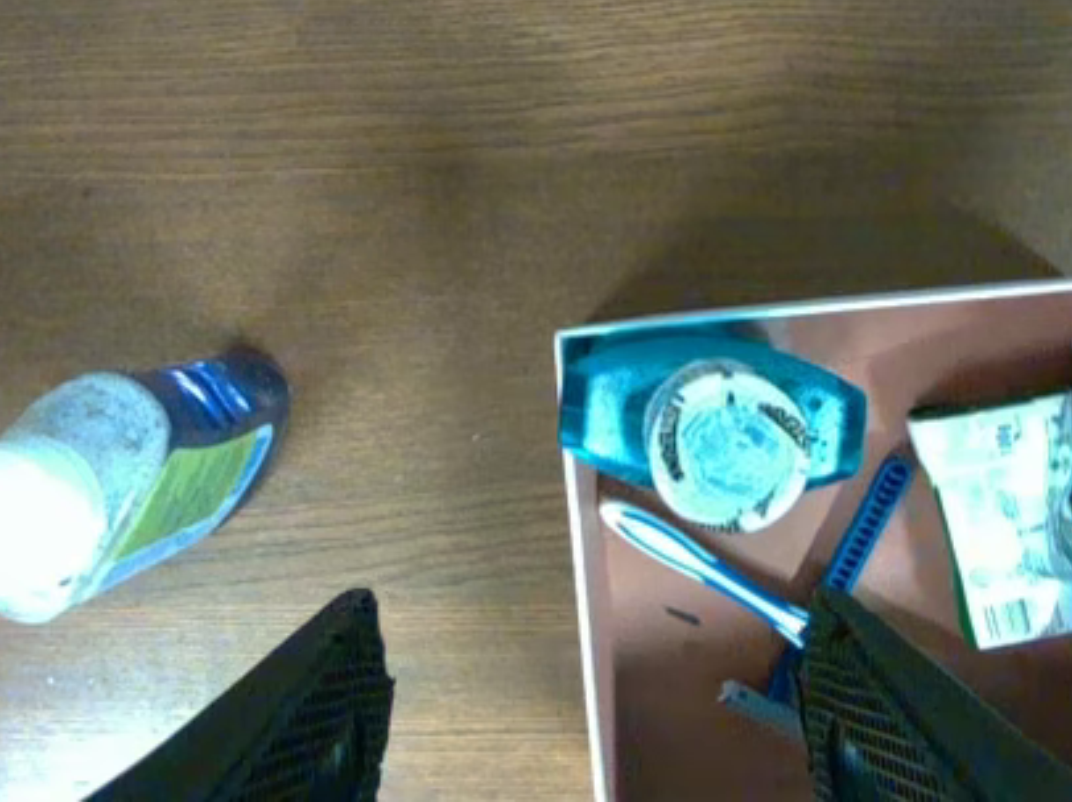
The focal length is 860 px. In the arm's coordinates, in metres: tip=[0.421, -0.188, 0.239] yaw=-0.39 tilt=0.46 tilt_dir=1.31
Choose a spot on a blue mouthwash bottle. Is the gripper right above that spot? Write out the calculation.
Blue mouthwash bottle: at (714, 420)
Spot straight below the gripper: (625, 468)
Gap right in the image ≈ 0.018 m
Gap up in the image ≈ 0.016 m
Image right, in the arm's axes = (cos(yaw), sin(yaw)) = (cos(-0.39), sin(-0.39)) = (0.925, -0.380)
Image up, in the arm's axes = (-sin(yaw), cos(yaw)) = (0.380, 0.925)
Move = gap right × image right + gap up × image up = 0.018 × (0.925, -0.380) + 0.016 × (0.380, 0.925) = (0.023, 0.008) m
Goal = tip + move = (0.421, -0.188) + (0.023, 0.008) = (0.444, -0.180) m
Length of the move = √(0.023² + 0.008²) = 0.024 m
Lined up (within 0.02 m)? 0.024 ≥ 0.02, so no
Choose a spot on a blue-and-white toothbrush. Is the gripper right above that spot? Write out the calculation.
Blue-and-white toothbrush: at (648, 534)
Spot straight below the gripper: (625, 468)
Gap right in the image ≈ 0.005 m
Gap up in the image ≈ -0.043 m
Image right, in the arm's axes = (cos(yaw), sin(yaw)) = (cos(-0.39), sin(-0.39)) = (0.925, -0.380)
Image up, in the arm's axes = (-sin(yaw), cos(yaw)) = (0.380, 0.925)
Move = gap right × image right + gap up × image up = 0.005 × (0.925, -0.380) + (-0.043) × (0.380, 0.925) = (-0.012, -0.042) m
Goal = tip + move = (0.421, -0.188) + (-0.012, -0.042) = (0.409, -0.230) m
Length of the move = √((-0.012)² + (-0.042)²) = 0.044 m
Lined up (within 0.02 m)? 0.044 ≥ 0.02, so no
